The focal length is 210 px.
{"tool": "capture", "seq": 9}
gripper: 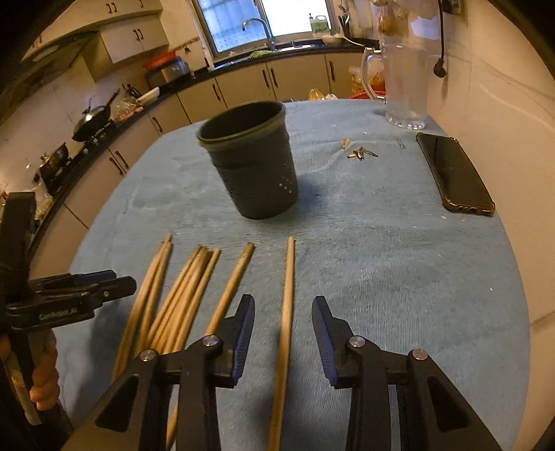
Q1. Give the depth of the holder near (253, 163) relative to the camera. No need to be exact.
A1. 6 inches

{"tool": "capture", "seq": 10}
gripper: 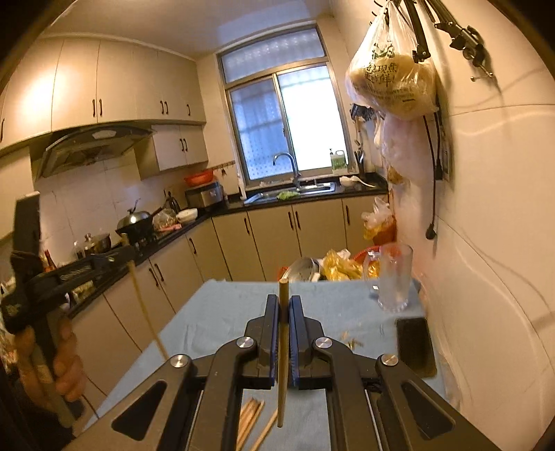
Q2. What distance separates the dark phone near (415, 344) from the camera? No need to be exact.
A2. 13 inches

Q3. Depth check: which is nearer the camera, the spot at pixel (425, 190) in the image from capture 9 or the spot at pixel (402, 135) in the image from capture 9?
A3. the spot at pixel (425, 190) in the image from capture 9

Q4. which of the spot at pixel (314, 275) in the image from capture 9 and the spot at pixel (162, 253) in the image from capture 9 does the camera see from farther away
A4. the spot at pixel (162, 253) in the image from capture 9

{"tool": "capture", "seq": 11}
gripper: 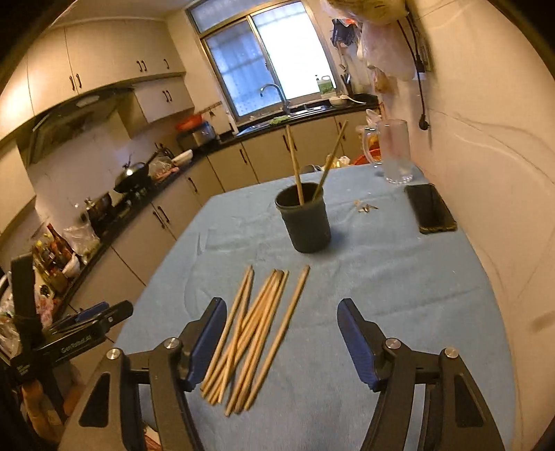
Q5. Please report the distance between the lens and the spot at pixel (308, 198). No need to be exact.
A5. 15 inches

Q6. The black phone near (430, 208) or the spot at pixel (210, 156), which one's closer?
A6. the black phone near (430, 208)

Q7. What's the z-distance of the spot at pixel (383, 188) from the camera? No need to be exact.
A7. 18 inches

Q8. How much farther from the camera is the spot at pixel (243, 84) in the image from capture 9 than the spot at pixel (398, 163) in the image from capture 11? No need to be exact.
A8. 27 inches

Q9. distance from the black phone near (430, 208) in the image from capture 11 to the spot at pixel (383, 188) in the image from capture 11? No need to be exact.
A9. 6 inches

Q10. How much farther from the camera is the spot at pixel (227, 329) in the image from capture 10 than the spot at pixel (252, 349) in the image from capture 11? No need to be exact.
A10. 10 inches

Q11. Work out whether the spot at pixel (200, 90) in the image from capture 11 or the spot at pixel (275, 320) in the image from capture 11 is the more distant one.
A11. the spot at pixel (200, 90) in the image from capture 11

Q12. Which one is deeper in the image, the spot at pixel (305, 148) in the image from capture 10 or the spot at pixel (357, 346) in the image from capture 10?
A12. the spot at pixel (305, 148) in the image from capture 10

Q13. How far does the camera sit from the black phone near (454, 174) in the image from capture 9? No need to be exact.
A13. 8 inches

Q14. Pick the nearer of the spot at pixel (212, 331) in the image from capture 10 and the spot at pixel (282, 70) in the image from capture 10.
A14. the spot at pixel (212, 331) in the image from capture 10

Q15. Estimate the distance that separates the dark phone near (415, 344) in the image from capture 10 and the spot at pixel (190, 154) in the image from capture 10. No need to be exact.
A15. 86 inches

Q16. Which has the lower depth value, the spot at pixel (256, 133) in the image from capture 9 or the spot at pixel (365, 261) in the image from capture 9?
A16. the spot at pixel (256, 133) in the image from capture 9

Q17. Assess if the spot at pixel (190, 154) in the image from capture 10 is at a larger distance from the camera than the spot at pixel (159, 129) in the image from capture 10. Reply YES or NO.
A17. YES

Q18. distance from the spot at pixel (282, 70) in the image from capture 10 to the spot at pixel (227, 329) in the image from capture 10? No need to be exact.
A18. 89 inches

